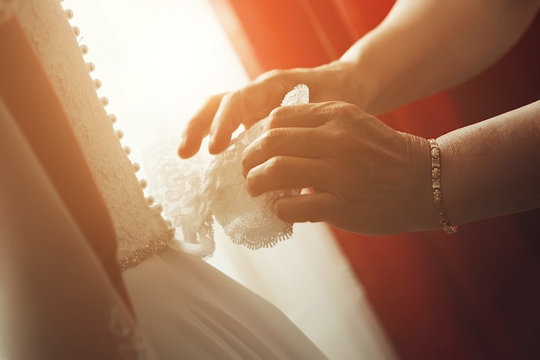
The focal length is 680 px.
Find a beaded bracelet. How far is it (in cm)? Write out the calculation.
Location: (437, 186)
Opposite edges: (430, 139), (447, 233)
Span in the image = √((447 - 430)² + (233 - 139)²) = 96 px
Actual span ≈ 6.2 cm
Depth = focal length · actual span / span in the image = 680 · 6.2 / 96 = 43.9 cm
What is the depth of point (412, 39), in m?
0.57
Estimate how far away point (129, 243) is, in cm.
41.3
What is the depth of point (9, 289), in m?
0.33
